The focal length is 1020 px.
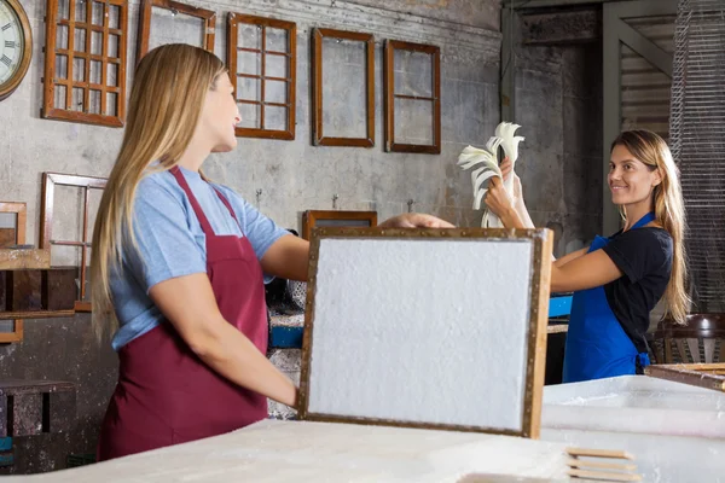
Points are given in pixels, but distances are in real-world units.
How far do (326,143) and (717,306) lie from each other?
11.8 feet

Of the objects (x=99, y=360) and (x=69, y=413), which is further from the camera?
(x=99, y=360)

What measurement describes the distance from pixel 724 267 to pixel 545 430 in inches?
268

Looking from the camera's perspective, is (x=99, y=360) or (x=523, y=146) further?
(x=523, y=146)

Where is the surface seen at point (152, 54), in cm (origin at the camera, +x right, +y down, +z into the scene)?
(-43, -38, 208)

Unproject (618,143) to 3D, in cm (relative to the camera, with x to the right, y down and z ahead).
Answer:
(88, -34, 350)

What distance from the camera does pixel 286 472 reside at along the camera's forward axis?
4.88ft

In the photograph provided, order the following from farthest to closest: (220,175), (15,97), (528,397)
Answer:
(220,175), (15,97), (528,397)

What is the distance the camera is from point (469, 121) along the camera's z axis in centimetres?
1003

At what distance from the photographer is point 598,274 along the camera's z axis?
10.4 feet

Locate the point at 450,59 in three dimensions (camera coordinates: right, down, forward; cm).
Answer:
(86, -178, 996)

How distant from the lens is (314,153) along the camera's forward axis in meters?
8.96

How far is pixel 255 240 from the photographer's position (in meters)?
2.37

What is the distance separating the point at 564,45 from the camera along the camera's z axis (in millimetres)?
10781

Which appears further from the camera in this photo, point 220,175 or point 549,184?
point 549,184

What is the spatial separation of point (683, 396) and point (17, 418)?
2744mm

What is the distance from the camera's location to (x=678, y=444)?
212cm

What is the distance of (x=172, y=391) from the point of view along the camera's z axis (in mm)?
2004

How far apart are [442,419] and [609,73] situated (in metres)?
8.63

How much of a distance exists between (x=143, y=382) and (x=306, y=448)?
1.66ft

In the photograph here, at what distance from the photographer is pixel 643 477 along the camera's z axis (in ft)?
6.63

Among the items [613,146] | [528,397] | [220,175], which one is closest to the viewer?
[528,397]

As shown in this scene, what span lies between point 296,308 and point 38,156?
281cm
